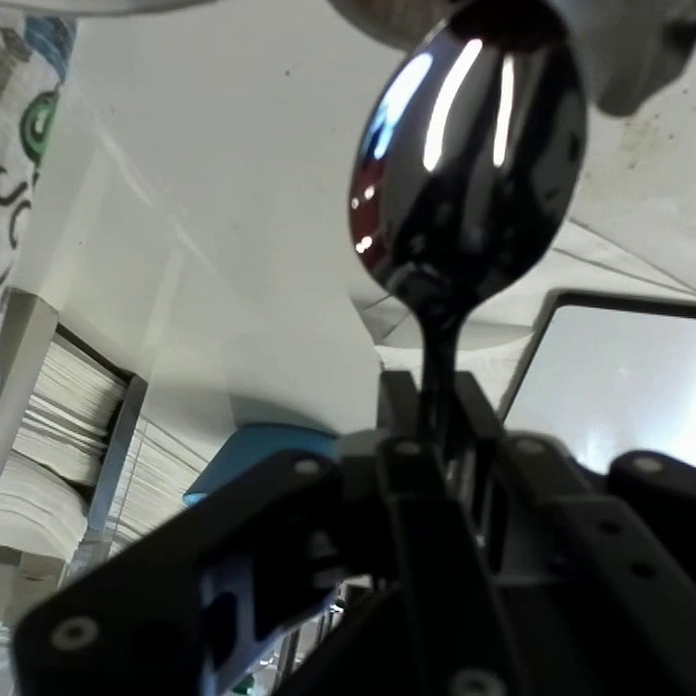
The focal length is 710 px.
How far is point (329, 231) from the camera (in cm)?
28.8
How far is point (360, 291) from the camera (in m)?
0.33
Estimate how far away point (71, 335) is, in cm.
46.1
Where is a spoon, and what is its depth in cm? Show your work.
Position in the image: (469, 160)
Opposite edges: (356, 162), (544, 253)
Size in the image = √((544 - 356)² + (253 - 162)²) = 209 px
Real size ≈ 4.3 cm
Distance from the camera = focal length · real size / size in the image = 710 · 4.3 / 209 = 14.6 cm
